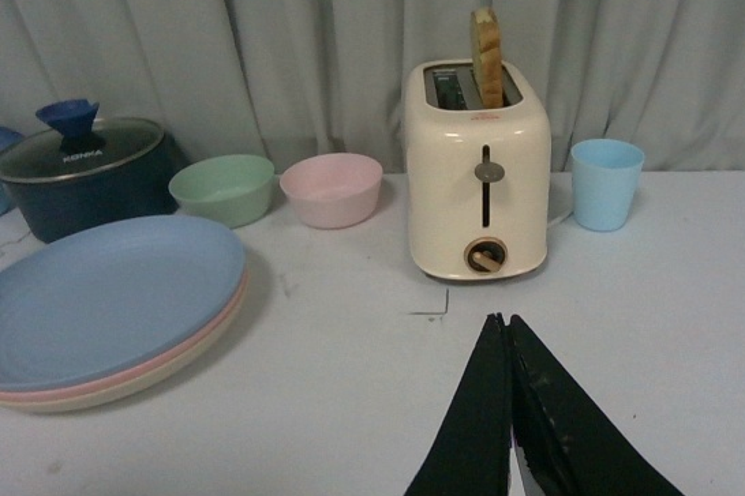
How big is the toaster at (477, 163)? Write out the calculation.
Actual size ≈ 17.8 cm
Edges: (477, 91), (477, 280)
Size in pixels = 280 − 91 = 189 px
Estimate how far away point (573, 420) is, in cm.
7.1
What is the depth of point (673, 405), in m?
0.399
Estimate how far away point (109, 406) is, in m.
0.404
